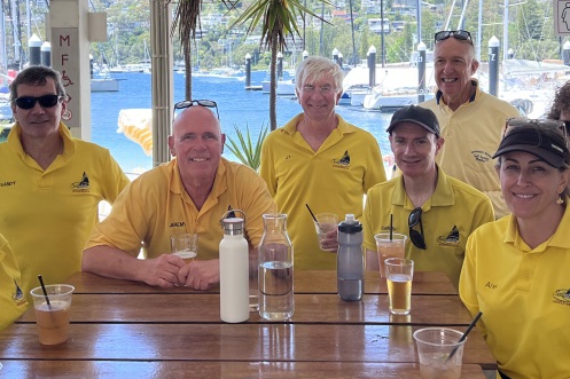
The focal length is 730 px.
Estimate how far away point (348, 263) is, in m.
2.404
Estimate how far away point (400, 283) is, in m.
2.260
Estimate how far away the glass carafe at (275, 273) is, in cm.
228.5
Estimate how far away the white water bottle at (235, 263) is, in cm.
221.7
